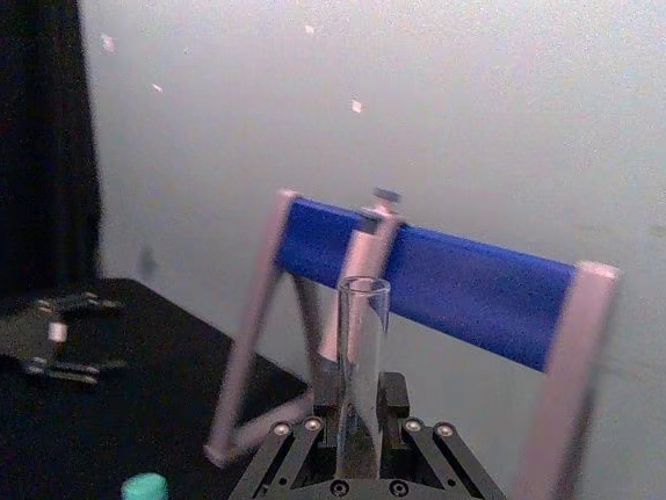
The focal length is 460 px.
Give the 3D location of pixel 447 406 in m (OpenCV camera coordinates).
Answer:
(0.118, 0.162, 0.473)

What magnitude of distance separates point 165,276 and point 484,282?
2.162 feet

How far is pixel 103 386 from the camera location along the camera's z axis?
0.557 m

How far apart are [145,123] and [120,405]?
1.608ft

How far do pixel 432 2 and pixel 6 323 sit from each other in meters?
0.478

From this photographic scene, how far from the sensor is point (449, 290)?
1.056ft

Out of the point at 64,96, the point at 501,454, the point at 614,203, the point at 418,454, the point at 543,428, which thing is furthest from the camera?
the point at 64,96

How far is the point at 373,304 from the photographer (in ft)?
0.452

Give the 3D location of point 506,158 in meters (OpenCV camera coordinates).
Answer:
(0.152, -0.080, 0.396)

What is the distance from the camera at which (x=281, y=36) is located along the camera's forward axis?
21.73 inches

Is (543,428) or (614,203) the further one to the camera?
(614,203)

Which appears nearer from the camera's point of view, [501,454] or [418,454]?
[418,454]

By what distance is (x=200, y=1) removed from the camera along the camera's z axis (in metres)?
0.646

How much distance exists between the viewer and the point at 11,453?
17.40 inches

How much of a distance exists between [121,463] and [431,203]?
393 mm

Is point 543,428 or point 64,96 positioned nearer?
point 543,428

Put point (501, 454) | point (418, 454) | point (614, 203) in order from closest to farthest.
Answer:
point (418, 454) < point (614, 203) < point (501, 454)

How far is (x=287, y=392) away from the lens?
1.902 ft

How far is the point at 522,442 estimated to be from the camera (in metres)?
0.426

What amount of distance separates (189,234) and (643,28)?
0.647 meters

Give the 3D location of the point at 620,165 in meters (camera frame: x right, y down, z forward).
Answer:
(0.218, -0.064, 0.340)

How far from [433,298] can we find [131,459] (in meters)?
0.340

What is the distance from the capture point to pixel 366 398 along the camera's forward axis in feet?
0.467
